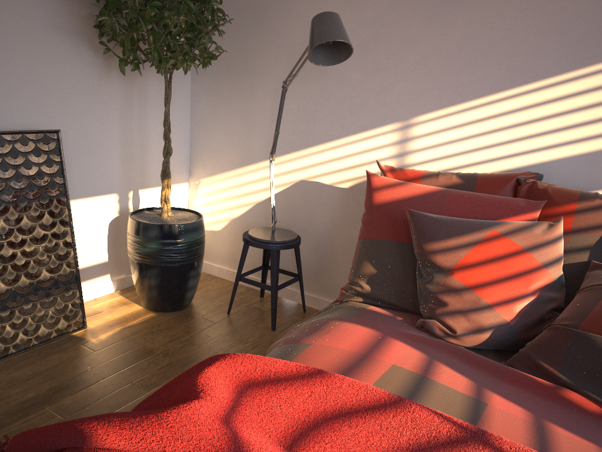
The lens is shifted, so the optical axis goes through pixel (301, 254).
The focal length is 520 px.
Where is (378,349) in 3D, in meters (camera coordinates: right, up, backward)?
(0.24, -0.29, -1.62)

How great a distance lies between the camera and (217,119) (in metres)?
3.34

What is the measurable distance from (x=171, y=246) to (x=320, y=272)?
0.91m

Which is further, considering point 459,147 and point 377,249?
point 459,147

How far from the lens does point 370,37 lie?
8.83ft

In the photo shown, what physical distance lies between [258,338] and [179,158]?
139cm

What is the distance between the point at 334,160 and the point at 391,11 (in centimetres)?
81

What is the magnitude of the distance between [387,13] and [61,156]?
176cm

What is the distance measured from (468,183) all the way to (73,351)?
6.63 feet

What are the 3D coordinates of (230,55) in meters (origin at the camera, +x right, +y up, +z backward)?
(-0.43, 1.22, -3.18)

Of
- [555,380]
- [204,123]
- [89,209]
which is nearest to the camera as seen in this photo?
[555,380]

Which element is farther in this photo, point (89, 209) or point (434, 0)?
point (89, 209)

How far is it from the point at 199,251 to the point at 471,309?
5.49 ft

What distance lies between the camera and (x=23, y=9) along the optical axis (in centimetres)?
241

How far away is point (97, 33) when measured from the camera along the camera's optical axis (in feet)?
9.02

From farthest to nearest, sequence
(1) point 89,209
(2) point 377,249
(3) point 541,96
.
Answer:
1. (1) point 89,209
2. (3) point 541,96
3. (2) point 377,249

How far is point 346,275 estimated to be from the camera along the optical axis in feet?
10.1

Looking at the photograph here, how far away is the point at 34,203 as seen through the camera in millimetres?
2454

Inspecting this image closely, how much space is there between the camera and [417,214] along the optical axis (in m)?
2.00

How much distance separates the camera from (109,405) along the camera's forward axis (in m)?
2.14

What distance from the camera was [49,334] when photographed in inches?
102

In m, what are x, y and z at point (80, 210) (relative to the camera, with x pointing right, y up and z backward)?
(-1.23, 0.24, -2.91)

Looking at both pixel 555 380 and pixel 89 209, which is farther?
pixel 89 209
